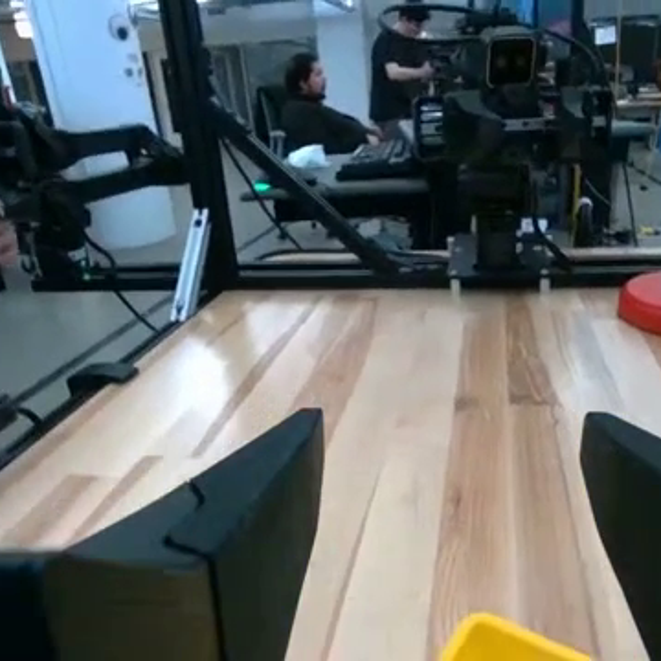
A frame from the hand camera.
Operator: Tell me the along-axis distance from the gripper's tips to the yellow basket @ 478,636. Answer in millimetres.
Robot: 75 millimetres
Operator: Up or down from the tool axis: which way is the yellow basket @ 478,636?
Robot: Down
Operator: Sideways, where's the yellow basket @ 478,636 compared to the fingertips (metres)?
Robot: Right 0.019 metres
